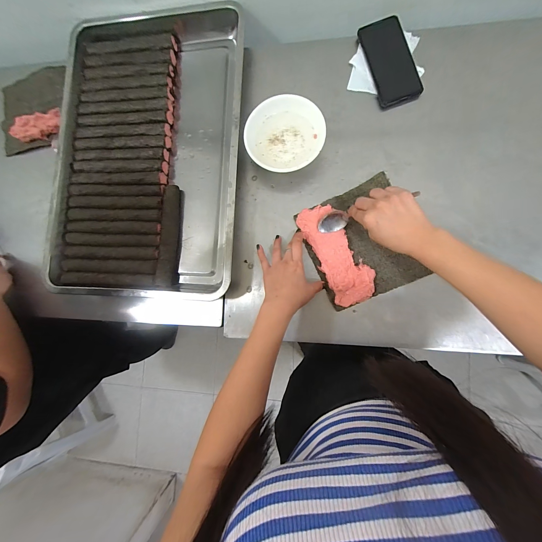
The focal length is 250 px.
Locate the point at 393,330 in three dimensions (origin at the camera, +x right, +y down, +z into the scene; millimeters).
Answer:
(215, 105, 443)

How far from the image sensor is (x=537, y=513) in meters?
0.11

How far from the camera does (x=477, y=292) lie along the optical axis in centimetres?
28.8

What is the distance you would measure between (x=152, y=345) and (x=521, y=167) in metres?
1.20

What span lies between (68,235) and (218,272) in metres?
0.32

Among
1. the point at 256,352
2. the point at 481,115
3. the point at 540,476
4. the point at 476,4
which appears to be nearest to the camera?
the point at 540,476

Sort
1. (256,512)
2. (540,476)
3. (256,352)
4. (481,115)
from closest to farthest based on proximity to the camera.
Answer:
1. (540,476)
2. (256,512)
3. (256,352)
4. (481,115)

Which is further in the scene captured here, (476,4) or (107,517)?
(107,517)

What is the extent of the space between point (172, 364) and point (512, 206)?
1.40m

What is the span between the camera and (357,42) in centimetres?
50.1

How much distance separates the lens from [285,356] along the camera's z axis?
116.7 centimetres

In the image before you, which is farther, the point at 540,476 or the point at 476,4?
the point at 476,4

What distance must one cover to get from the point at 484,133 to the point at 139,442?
1744 millimetres

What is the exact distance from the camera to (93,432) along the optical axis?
119.8cm

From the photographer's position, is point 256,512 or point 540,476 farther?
point 256,512

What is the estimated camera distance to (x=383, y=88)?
480 mm

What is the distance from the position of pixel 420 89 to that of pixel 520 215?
28.8 centimetres

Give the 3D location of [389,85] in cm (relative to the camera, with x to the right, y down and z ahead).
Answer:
(22.4, -35.3, 47.8)

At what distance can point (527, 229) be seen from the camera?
0.43 meters

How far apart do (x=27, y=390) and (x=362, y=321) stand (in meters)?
0.58

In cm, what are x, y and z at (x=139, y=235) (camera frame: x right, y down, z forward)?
(-25.1, -6.8, 47.6)

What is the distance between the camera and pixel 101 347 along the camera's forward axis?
0.69 m

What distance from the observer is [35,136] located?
0.55m
